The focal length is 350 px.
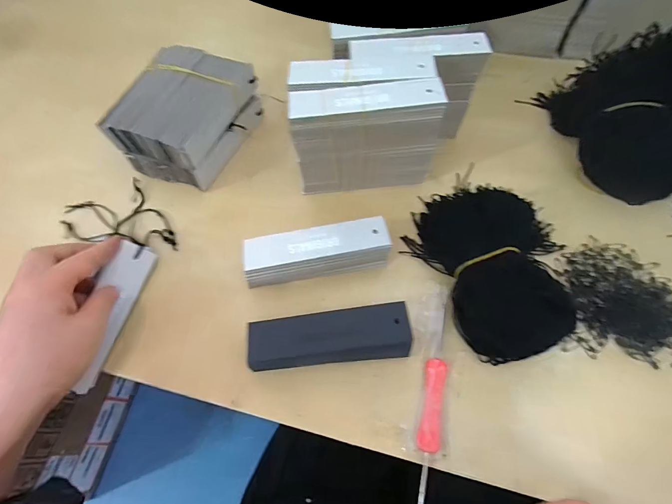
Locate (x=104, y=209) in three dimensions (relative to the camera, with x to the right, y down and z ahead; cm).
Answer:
(-24.7, -4.5, 37.4)

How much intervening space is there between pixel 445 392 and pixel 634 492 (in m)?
0.13

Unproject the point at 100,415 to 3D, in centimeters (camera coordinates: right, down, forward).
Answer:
(-58.5, 40.6, 87.1)

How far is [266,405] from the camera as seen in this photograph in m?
0.28

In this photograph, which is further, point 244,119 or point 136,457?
point 136,457

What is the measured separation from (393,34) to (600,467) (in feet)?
1.27

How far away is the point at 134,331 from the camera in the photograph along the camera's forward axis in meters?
0.31

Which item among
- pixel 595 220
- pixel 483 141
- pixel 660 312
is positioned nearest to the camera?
pixel 660 312

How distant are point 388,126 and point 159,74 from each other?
0.25 metres

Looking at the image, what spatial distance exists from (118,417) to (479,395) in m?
1.00

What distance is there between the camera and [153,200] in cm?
38.0

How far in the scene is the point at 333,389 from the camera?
280 millimetres

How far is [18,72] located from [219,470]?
0.97 metres

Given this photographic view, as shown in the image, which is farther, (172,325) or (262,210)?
(262,210)

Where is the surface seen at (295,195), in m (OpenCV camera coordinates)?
(-0.043, -0.061, 0.377)

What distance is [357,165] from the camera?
1.120 feet

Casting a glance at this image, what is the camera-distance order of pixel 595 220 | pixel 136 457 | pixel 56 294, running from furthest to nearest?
pixel 136 457
pixel 595 220
pixel 56 294

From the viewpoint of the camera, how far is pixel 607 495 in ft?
0.77

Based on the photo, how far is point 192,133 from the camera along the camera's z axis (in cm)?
33.5

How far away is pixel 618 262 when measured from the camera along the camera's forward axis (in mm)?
318

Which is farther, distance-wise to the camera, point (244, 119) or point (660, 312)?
point (244, 119)

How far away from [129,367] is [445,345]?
263 mm

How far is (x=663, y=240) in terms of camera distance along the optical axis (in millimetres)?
325
